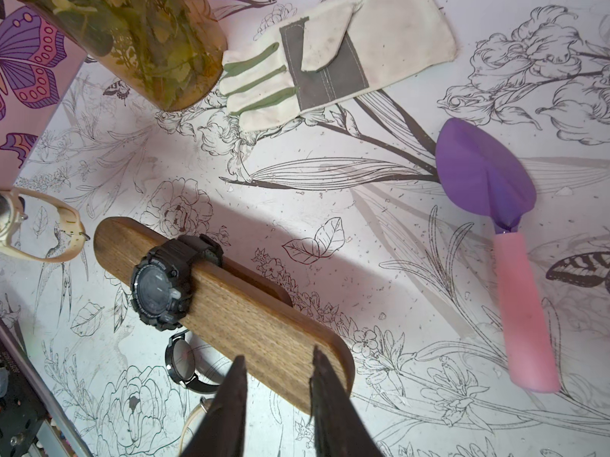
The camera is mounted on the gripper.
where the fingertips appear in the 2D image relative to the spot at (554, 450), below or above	above
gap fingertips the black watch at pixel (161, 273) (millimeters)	134
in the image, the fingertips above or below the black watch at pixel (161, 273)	below
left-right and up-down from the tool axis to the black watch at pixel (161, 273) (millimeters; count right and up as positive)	-89, -30
